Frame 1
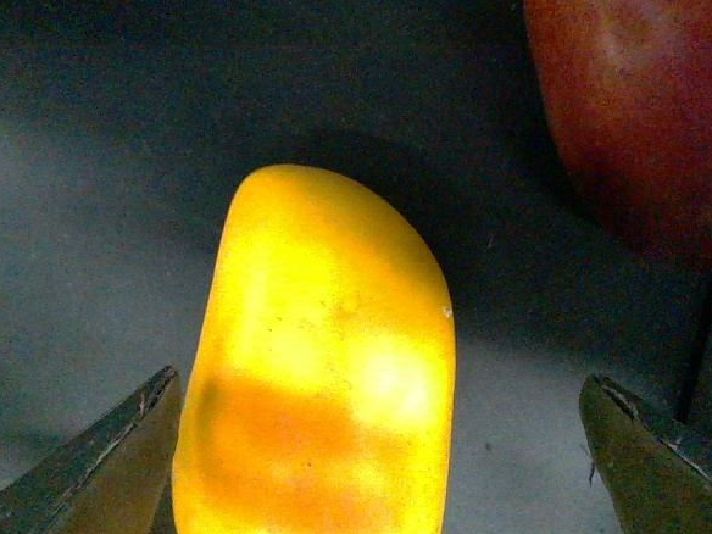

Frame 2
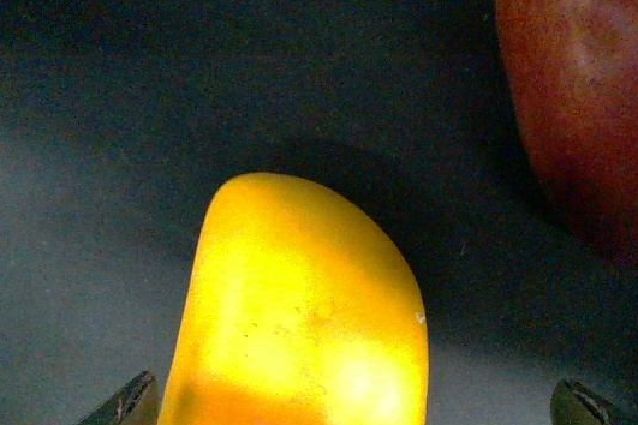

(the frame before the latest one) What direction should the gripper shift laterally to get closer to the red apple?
right
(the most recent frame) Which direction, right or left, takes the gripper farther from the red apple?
left
